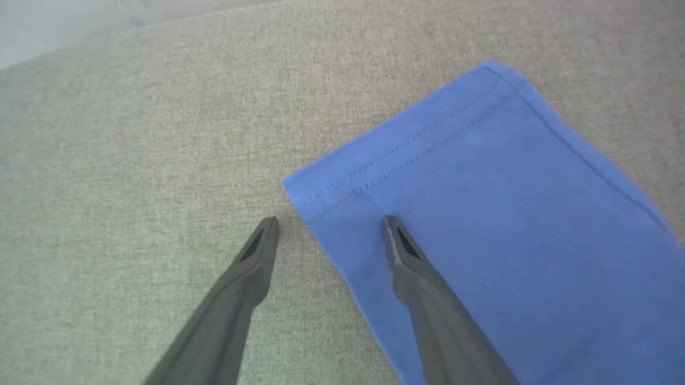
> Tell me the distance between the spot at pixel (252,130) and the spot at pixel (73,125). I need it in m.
0.113 m
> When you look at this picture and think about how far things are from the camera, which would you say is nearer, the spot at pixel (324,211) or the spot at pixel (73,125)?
The spot at pixel (324,211)
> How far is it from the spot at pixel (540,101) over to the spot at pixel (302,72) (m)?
0.116 m
